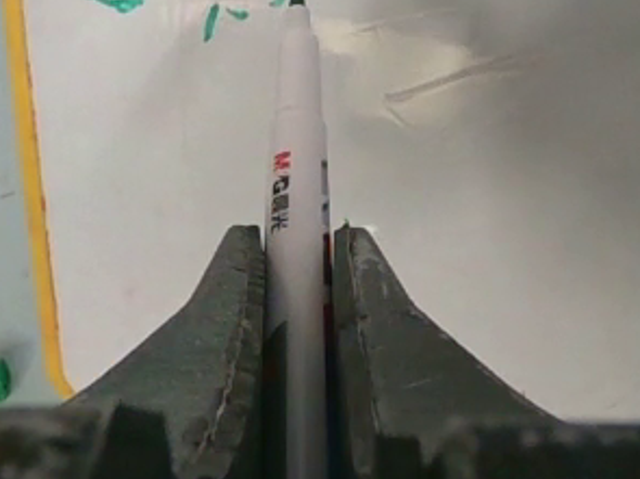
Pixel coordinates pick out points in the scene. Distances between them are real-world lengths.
- Distance between pixel (x=482, y=415) and pixel (x=261, y=154) please
A rough figure will do.
- 18 cm.
- From pixel (x=374, y=315), how far is pixel (x=463, y=276)? A rough figure will do.
- 15 cm.
- Checking: how far is pixel (x=589, y=226) from my camera right now? A rough figure will do.
- 24 cm.
- Guess how far pixel (x=374, y=315) is from the lens. A rough figure will do.
- 10 cm.
- How far away from the viewer does pixel (x=482, y=415) sit? A rough figure will do.
- 8 cm.
